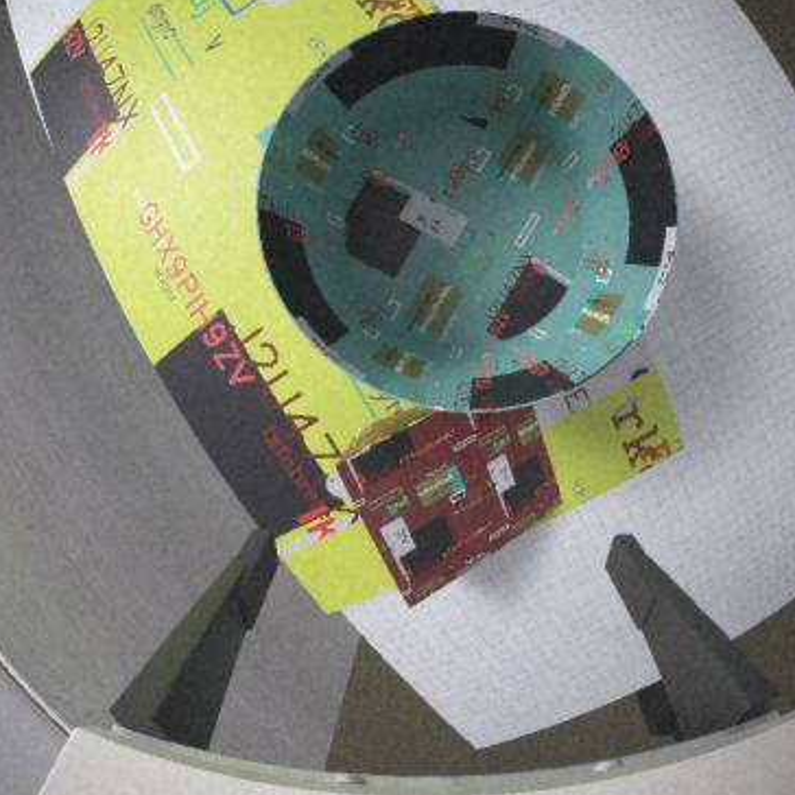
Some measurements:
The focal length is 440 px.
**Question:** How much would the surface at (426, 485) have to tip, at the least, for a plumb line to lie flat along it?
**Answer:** Approximately 59°.

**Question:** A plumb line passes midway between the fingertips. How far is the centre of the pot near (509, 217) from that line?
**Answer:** Approximately 4.2 inches.

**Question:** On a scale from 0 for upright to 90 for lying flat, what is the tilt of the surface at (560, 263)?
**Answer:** Approximately 90°.

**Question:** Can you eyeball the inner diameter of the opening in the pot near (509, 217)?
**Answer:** Approximately 7.2 inches.

